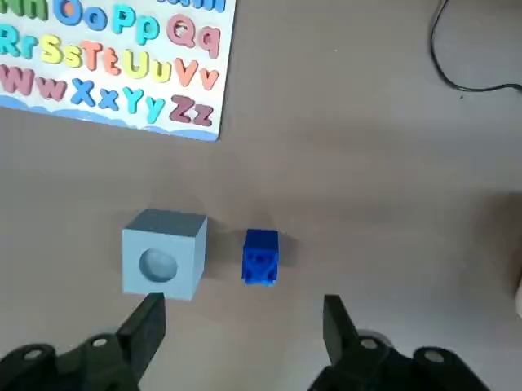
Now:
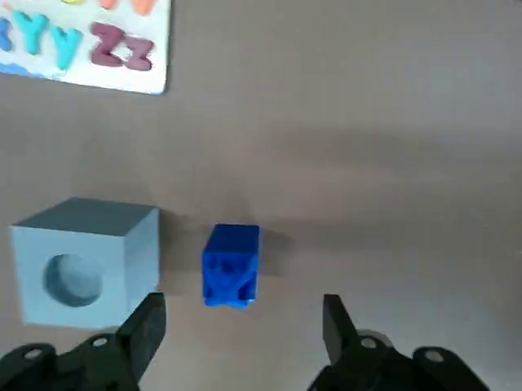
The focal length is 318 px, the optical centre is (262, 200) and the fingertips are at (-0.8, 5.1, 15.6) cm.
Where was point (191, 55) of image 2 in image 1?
[237, 116]
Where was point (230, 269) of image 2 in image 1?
[262, 259]
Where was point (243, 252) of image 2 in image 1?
[269, 249]
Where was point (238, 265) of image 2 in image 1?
[267, 257]
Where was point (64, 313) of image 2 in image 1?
[150, 286]
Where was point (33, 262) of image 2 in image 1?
[133, 253]
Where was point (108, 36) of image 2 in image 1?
[183, 103]
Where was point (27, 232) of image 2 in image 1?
[130, 233]
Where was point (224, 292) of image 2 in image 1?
[259, 274]
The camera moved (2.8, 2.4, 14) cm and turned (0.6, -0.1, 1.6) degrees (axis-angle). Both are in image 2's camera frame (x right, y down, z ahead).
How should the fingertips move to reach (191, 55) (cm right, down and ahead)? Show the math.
Match in image 1: (237, 116)
Lens distortion: small
Corrected for the turn = (237, 116) rotated by (-0.6, 0.1, -1.6) degrees = (235, 120)
Disparity in y = 120 − 55 = 65 px
Pixels from centre = 120 − 200 = -80 px
Depth = (focal length × move down − pixels from centre × move ahead) ÷ disparity = (318 × 2.4 − (-80) × 14) ÷ 65 = (763.2 − (-1120)) ÷ 65 = 1883.2 ÷ 65 = 29.0 cm
Right of the camera = (x − centre x) × depth ÷ focal length = (191 − 262) × 29.0 ÷ 318 = -6.5 cm
Down from the camera = (y − centre y) × depth ÷ focal length = (55 − 200) × 29.0 ÷ 318 = -13.2 cm
From the fingertips = (right, down, depth) − fingertips = (-6.5, -13.2, 29.0) − (-0.8, 5.1, 15.6) = (-5.7, -18.3, 13.4) cm
Between the fingers? no
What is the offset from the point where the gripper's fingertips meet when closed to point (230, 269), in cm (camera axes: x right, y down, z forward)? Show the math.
Match in image 1: (262, 259)
Lens distortion: small
Corrected for the turn = (262, 259) rotated by (-0.6, 0.1, -1.6) degrees = (264, 262)
Disparity in x = 264 − 230 = 34 px
Pixels from centre = 264 − 262 = 2 px
Depth = (focal length × move right − pixels from centre × move ahead) ÷ disparity = (318 × 2.8 − 2 × 14) ÷ 34 = (890.4 − 28) ÷ 34 = 862.4 ÷ 34 = 25.4 cm
Right of the camera = (x − centre x) × depth ÷ focal length = (230 − 262) × 25.4 ÷ 318 = -2.6 cm
Down from the camera = (y − centre y) × depth ÷ focal length = (269 − 200) × 25.4 ÷ 318 = 5.5 cm
From the fingertips = (right, down, depth) − fingertips = (-2.6, 5.5, 25.4) − (-0.8, 5.1, 15.6) = (-1.8, 0.4, 9.8) cm
Between the fingers? no
